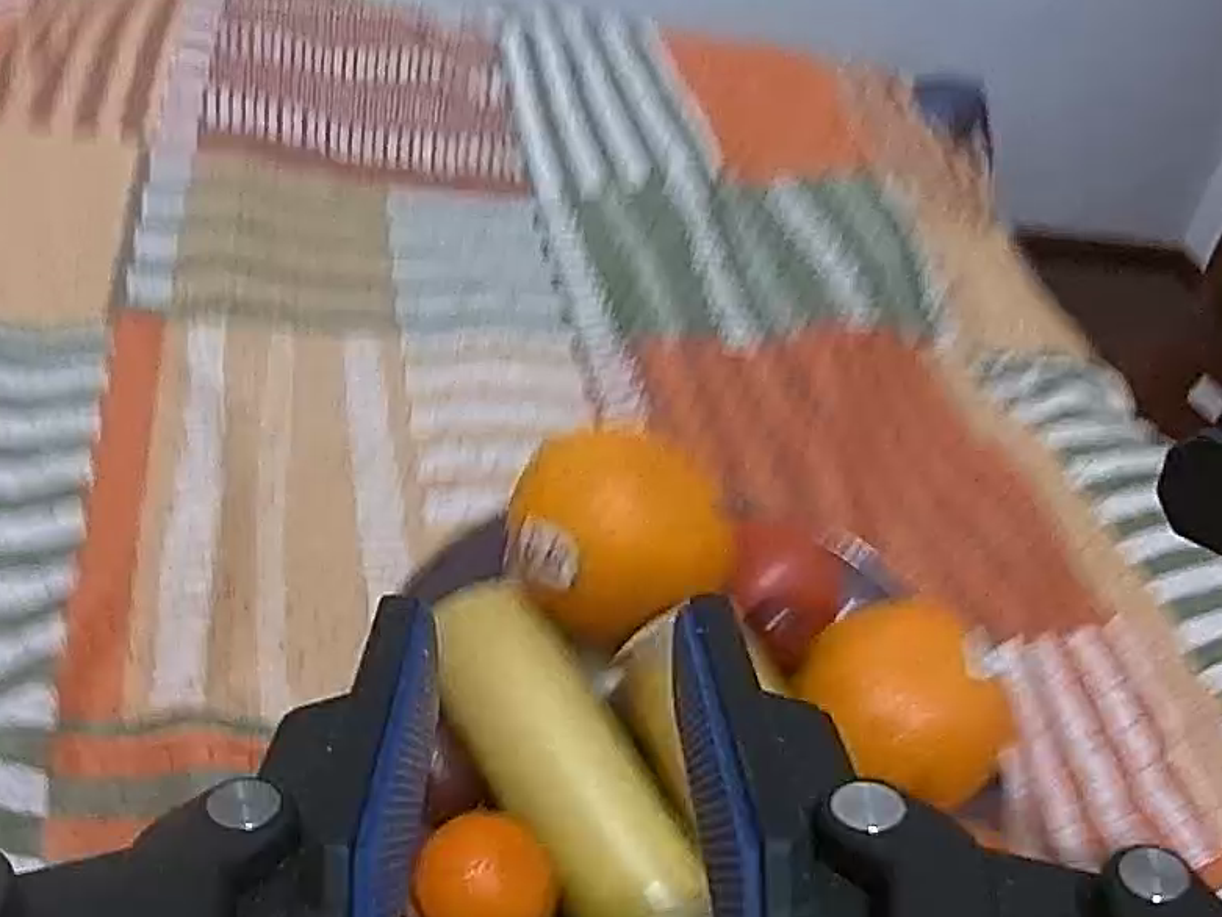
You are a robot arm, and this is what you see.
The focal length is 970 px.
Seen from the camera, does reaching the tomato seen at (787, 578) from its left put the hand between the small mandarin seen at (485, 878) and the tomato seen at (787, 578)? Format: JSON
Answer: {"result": "yes"}
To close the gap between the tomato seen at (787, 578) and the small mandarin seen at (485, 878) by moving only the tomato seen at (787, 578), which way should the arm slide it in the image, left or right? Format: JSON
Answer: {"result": "left"}
